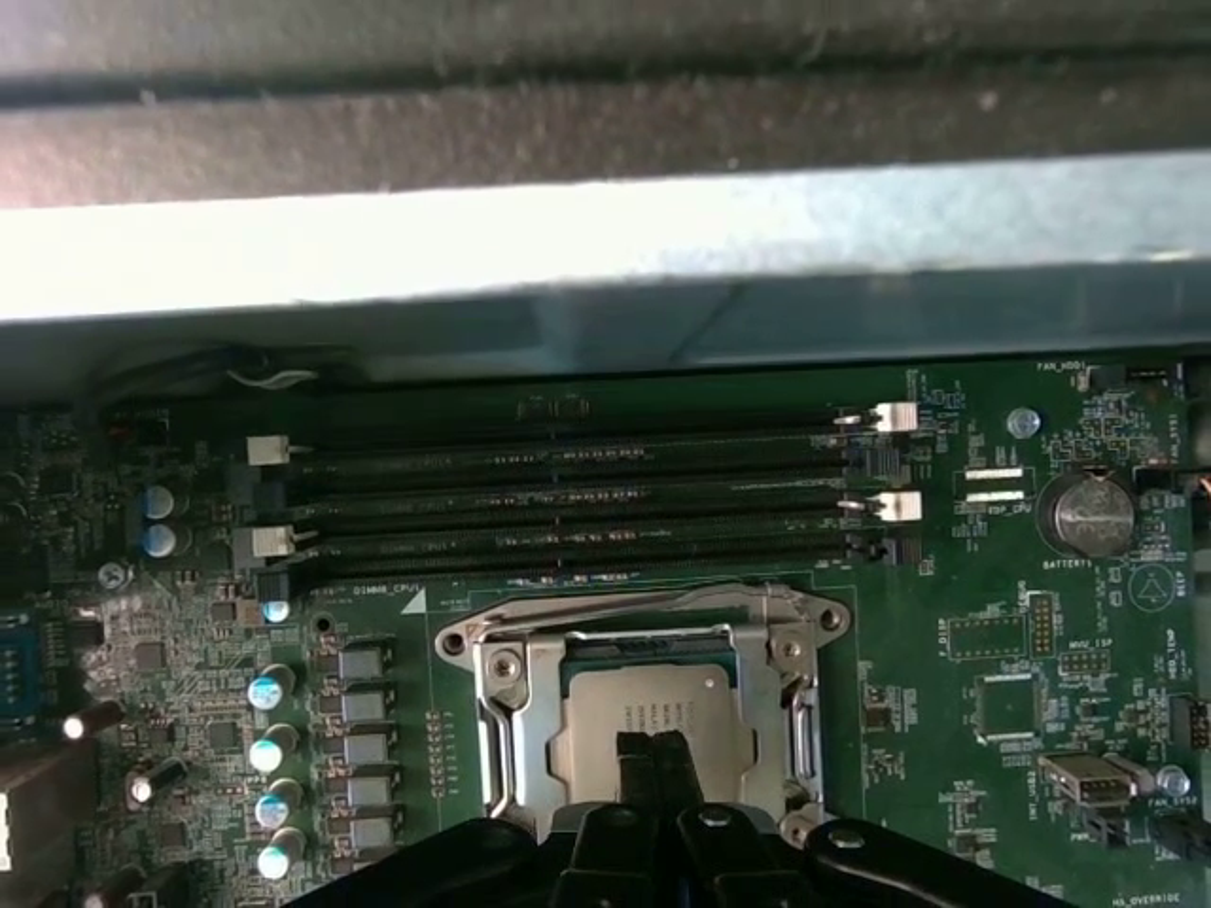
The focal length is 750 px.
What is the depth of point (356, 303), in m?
0.038
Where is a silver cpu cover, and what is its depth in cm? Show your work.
Position in the image: (725, 672)
Endpoints: (479, 710), (815, 713)
Size in pixels = √((815 − 479)² + (713 − 710)²) = 336 px
Real size ≈ 8.2 cm
Distance from the camera = focal length × real size ÷ size in pixels = 750 × 8.2 ÷ 336 = 18.3 cm
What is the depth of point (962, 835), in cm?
19.1
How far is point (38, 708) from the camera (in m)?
0.182
